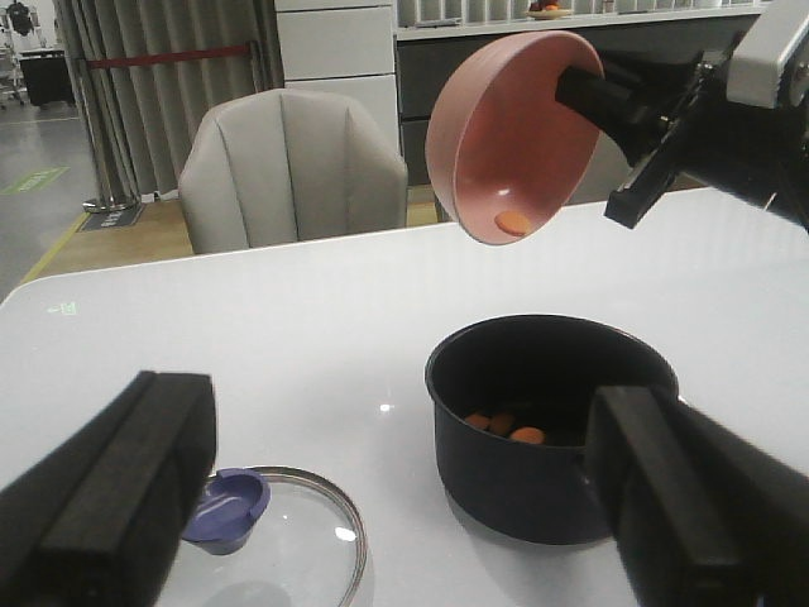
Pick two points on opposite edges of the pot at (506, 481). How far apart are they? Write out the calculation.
Physical span ≈ 17.4 cm
Edge pixels: (481, 524), (581, 319)
Span in the image = √((581 - 481)² + (524 - 319)²) = 228 px
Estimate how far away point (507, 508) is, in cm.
40.0
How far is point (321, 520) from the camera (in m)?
0.441
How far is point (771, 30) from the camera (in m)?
0.306
